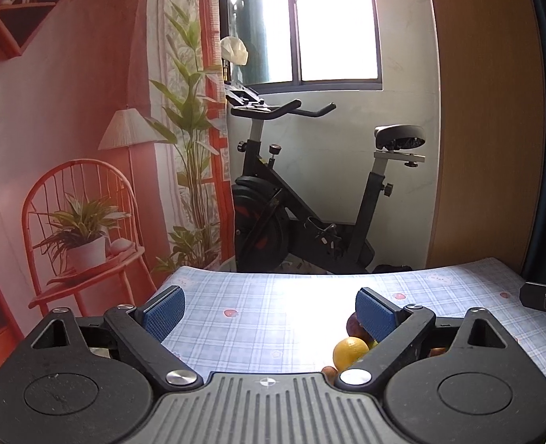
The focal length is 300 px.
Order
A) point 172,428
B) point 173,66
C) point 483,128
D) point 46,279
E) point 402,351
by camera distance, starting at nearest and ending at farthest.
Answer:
point 172,428
point 402,351
point 483,128
point 46,279
point 173,66

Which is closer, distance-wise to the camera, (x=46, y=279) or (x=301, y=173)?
(x=46, y=279)

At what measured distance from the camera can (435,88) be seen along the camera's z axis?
1133mm

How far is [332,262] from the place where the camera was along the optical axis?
133.5 cm

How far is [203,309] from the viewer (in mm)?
581

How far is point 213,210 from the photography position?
4.149 feet

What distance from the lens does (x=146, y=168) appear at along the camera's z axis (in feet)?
3.092

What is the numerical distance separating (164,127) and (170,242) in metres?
0.436

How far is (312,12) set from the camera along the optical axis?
1385 mm

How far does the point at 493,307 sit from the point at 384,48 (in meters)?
1.229

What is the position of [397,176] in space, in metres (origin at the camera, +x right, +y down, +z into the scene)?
(0.618, -0.223, 1.367)

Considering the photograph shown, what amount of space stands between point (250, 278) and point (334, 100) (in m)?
1.041

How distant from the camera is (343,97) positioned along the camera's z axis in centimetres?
132.4

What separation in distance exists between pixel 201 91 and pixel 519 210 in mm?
1186

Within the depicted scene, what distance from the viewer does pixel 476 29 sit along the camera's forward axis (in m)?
0.505

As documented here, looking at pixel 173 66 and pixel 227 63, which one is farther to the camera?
pixel 227 63

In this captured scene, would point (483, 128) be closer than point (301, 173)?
Yes

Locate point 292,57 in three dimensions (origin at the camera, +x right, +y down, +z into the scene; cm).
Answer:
(11.3, -95.5, 152.6)

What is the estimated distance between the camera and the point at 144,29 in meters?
0.797

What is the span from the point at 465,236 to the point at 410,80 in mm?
846

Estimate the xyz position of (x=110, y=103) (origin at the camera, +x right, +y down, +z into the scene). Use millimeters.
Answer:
(-504, -367, 768)

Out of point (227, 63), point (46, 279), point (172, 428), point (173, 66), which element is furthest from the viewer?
point (227, 63)

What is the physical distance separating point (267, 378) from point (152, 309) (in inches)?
2.55
